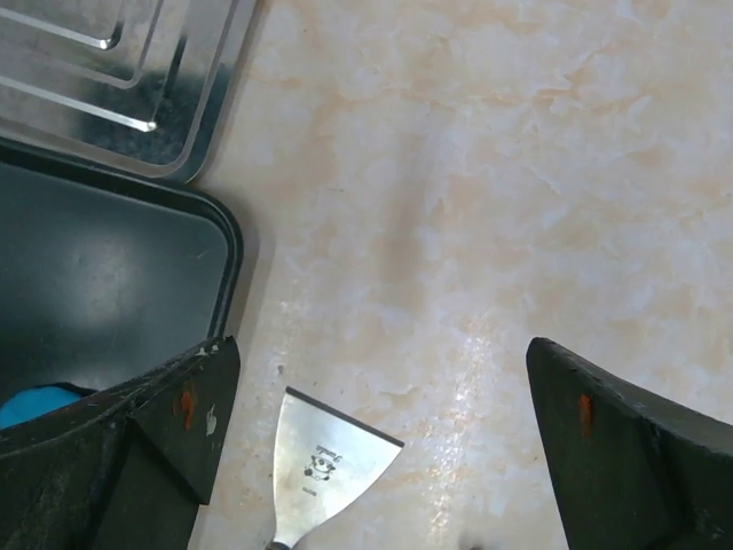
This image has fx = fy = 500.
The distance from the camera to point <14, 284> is 0.355 m.
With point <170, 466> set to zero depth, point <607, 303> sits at 0.226 m.
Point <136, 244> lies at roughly 0.350 m from the camera.
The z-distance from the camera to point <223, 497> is 0.349 m.
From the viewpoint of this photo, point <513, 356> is 0.338 m away.
